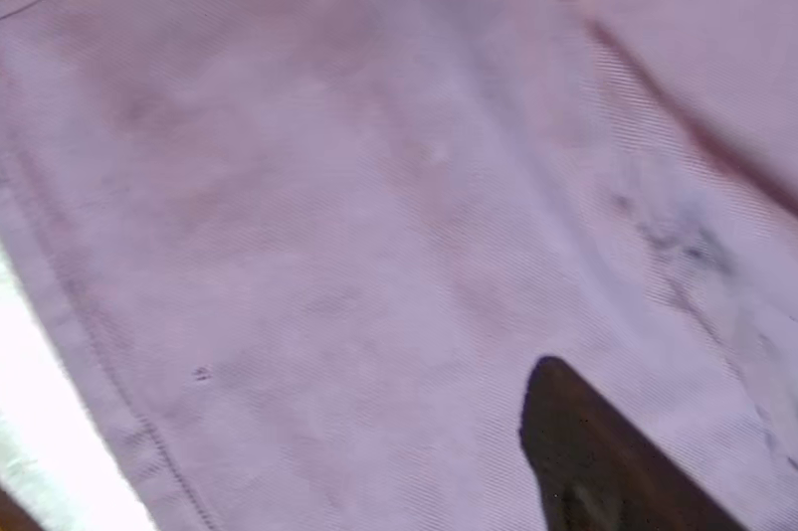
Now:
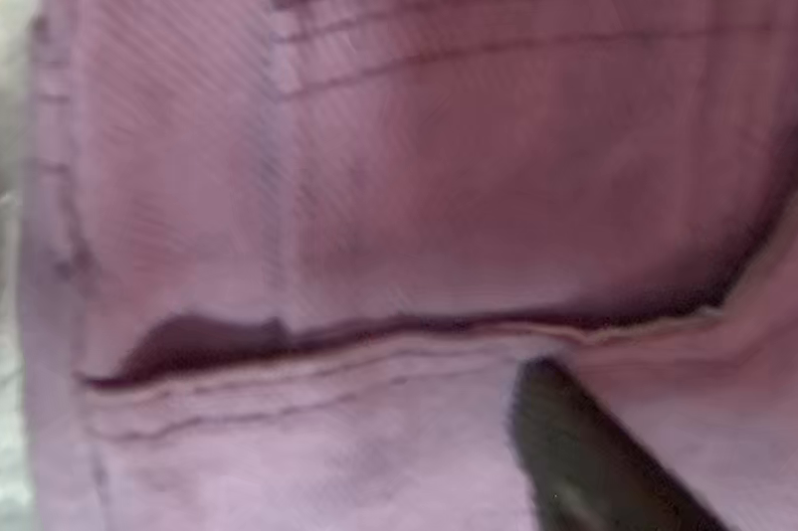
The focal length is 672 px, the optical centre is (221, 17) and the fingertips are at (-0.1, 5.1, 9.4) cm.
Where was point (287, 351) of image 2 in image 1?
out of view
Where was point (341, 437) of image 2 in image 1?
[53, 18]
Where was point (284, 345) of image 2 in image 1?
out of view
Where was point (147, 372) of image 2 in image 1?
out of view
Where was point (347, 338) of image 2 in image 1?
out of view
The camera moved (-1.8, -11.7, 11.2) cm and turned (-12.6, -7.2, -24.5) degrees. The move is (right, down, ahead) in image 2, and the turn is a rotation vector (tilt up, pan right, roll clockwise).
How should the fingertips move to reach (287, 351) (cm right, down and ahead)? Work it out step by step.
In image 1: out of view, so can't triangulate
Estimated depth ≈ 8.6 cm
Right of the camera ≈ 0.8 cm
Down from the camera ≈ 4.0 cm
Offset = (right, down, depth) - fingertips = (0.8, 4.0, 8.6) - (-0.1, 5.1, 9.4) = (0.9, -1.1, -0.8) cm
If I closed now, would that point be between the fingertips? maybe
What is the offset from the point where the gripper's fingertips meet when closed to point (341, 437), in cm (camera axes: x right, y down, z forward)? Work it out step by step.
In image 1: (53, 18)
Lens distortion: small
Corrected for the turn = (53, 18) rotated by (12.6, 7.2, 24.5) degrees = (180, -180)
Disparity in y = -180 - 437 = -617 px
Pixels from centre = -180 - 17 = -197 px
Depth = (focal length * move down - pixels from centre * move ahead) / disparity = (672 * (-11.7) - (-197) * 11.2) / (-617) = (-7862.4 - (-2206.4)) / (-617) = -5656 / (-617) = 9.2 cm
Right of the camera ≈ 1.6 cm
Down from the camera ≈ 5.4 cm
Offset = (right, down, depth) - fingertips = (1.6, 5.4, 9.2) - (-0.1, 5.1, 9.4) = (1.7, 0.3, -0.2) cm
If I closed now, would that point be between the fingertips? yes
